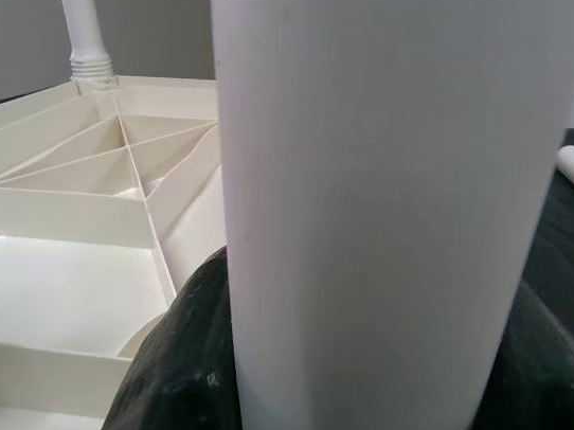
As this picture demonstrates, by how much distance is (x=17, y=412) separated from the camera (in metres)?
0.170

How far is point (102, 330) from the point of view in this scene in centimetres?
20.8

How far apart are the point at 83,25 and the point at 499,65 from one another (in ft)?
1.716

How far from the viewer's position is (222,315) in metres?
0.063

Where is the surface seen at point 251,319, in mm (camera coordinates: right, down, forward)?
(-5, 14, 56)

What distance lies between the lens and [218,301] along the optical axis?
66 millimetres

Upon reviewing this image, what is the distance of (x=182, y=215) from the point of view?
30.2 centimetres

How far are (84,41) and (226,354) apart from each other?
1.668 ft

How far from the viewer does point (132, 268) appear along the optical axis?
252 millimetres

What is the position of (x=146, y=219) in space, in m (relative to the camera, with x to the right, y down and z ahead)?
(-0.087, 0.003, 0.268)

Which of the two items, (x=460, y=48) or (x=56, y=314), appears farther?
(x=56, y=314)

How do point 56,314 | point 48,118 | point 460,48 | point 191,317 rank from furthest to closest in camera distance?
point 48,118 → point 56,314 → point 191,317 → point 460,48

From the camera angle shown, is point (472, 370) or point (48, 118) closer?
point (472, 370)

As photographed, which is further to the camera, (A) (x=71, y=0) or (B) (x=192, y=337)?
(A) (x=71, y=0)

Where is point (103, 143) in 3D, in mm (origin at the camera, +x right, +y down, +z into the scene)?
(-174, -68, 409)

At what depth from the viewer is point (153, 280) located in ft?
0.797

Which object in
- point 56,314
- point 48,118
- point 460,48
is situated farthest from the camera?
point 48,118

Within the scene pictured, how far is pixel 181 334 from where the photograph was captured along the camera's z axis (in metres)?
0.061

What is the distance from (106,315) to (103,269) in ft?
0.133

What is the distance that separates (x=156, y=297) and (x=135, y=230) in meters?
0.056

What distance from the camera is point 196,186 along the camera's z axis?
0.334 metres
